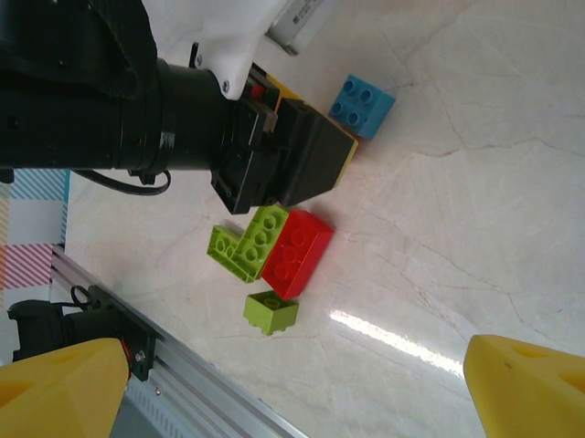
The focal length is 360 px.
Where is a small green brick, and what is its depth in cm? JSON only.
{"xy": [271, 312], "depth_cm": 27.6}
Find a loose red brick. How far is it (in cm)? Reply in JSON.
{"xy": [298, 254], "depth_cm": 27.2}
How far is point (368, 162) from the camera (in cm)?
25.7
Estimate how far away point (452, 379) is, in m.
0.219
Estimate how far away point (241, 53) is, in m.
0.169
